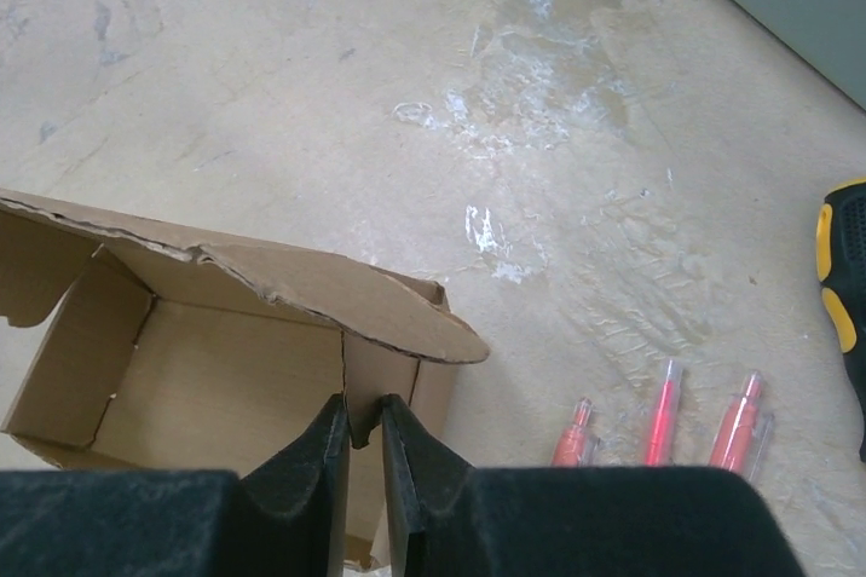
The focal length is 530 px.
To reach the yellow-black screwdriver, the hand has to go right.
From the viewpoint of this photo, the plain brown thin-cardboard paper box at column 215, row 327 is 27.7 cm away.
With the gripper as reference, the plain brown thin-cardboard paper box sits to the left.
